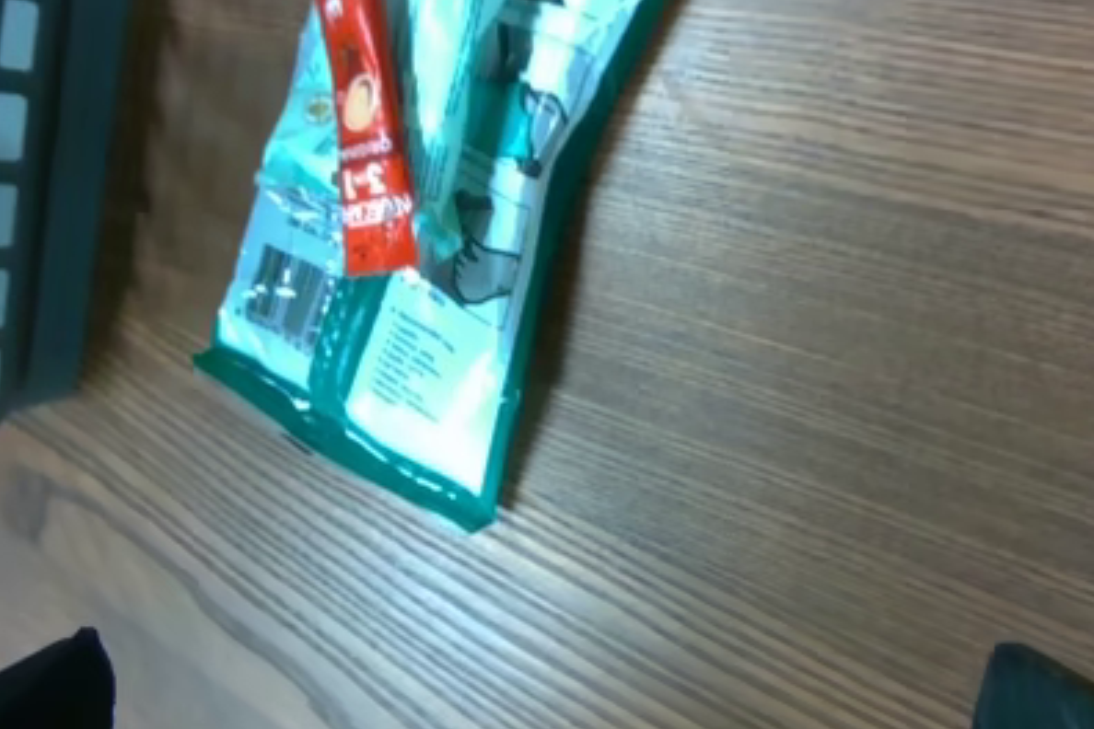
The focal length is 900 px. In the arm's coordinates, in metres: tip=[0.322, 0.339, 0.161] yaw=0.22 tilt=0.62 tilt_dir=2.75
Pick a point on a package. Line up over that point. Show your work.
Package: pixel (377, 360)
Going straight down, the gripper lands at: (864, 441)
Error right in the image ≈ -0.160 m
Error up in the image ≈ 0.014 m
Image right, in the arm's axes = (cos(yaw), sin(yaw)) = (cos(0.22), sin(0.22)) = (0.976, 0.218)
Image up, in the arm's axes = (-sin(yaw), cos(yaw)) = (-0.218, 0.976)
Move = error right × image right + error up × image up = -0.160 × (0.976, 0.218) + 0.014 × (-0.218, 0.976) = (-0.159, -0.021) m
New position = tip + move = (0.322, 0.339) + (-0.159, -0.021) = (0.163, 0.318) m
Distance to move = √((-0.159)² + (-0.021)²) = 0.160 m
Lined up before moving (within 0.02 m)? 0.160 ≥ 0.02, so no
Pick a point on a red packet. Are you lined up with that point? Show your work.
Red packet: pixel (366, 95)
Going straight down, the gripper lands at: (864, 441)
Error right in the image ≈ -0.134 m
Error up in the image ≈ 0.097 m
Image right, in the arm's axes = (cos(yaw), sin(yaw)) = (cos(0.22), sin(0.22)) = (0.976, 0.218)
Image up, in the arm's axes = (-sin(yaw), cos(yaw)) = (-0.218, 0.976)
Move = error right × image right + error up × image up = -0.134 × (0.976, 0.218) + 0.097 × (-0.218, 0.976) = (-0.152, 0.065) m
New position = tip + move = (0.322, 0.339) + (-0.152, 0.065) = (0.170, 0.404) m
Distance to move = √((-0.152)² + 0.065²) = 0.165 m
Lined up (within 0.02 m)? 0.165 ≥ 0.02, so no
